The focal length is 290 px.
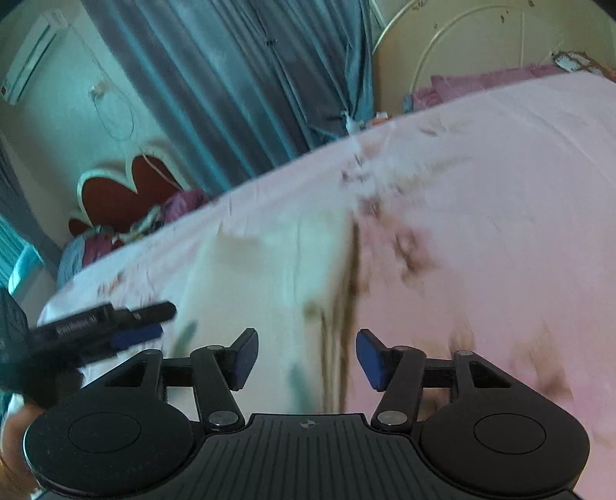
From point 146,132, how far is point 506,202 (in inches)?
74.54

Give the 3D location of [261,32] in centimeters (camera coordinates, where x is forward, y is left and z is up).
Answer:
(103.6, 22.6, 113.2)

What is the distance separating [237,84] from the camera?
1.247 m

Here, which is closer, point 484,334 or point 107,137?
point 484,334

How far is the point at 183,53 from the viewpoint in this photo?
1096mm

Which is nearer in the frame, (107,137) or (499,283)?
(499,283)

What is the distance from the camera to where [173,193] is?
5.651 ft

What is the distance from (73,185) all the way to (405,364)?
2.610m

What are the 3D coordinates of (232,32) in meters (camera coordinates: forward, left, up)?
(1.017, 0.367, 1.131)

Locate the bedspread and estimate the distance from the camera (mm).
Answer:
(500,215), 231 mm

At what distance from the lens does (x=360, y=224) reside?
32.2cm

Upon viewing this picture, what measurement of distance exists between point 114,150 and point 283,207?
183.3cm

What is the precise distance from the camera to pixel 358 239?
31.0 centimetres

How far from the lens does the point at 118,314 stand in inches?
6.98

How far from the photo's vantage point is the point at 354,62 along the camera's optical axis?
1134 mm

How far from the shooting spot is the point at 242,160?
1.546 meters

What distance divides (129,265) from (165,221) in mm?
1138

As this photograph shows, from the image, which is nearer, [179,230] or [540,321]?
[540,321]
